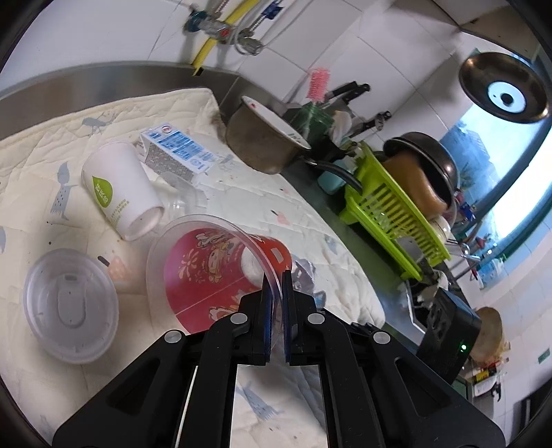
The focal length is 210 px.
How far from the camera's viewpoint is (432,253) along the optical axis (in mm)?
506

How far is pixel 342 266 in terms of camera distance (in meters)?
0.392

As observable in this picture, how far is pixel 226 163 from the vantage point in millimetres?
371

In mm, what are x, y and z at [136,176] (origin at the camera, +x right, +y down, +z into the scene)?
(-130, -42, 162)

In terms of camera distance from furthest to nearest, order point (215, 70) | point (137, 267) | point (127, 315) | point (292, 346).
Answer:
point (215, 70)
point (137, 267)
point (127, 315)
point (292, 346)

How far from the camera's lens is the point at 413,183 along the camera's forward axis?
445 mm

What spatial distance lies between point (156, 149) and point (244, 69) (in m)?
0.410

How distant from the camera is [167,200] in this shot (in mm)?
242

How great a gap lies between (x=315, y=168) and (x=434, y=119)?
0.513m

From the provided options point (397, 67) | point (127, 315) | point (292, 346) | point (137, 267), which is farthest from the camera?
point (397, 67)

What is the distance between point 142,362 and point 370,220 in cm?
54.8

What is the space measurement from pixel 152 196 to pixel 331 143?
0.570m

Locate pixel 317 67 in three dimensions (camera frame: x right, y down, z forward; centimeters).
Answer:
(10.3, -40.3, 43.8)

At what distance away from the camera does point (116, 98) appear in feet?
0.651

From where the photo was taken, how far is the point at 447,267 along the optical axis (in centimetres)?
83.4

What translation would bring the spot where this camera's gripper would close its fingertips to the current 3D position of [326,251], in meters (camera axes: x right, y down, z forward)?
(0.088, 0.018, 0.250)

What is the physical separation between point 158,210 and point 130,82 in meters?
0.214

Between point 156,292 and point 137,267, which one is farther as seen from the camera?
point 137,267

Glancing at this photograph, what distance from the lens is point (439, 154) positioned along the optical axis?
1.325ft

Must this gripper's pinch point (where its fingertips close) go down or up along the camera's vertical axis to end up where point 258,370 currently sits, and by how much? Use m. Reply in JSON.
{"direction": "down", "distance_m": 0.115}

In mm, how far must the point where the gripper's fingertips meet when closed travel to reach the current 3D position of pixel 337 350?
74

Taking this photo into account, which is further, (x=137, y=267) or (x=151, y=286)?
(x=137, y=267)

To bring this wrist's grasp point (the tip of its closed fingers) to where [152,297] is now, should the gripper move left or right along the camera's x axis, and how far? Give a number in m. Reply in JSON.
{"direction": "left", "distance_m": 0.102}

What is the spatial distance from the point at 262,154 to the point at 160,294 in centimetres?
32.4

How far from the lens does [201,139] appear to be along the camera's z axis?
0.373 metres

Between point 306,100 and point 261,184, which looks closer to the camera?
point 261,184

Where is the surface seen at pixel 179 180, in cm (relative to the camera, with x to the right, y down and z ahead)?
(-12.9, -5.6, 25.3)
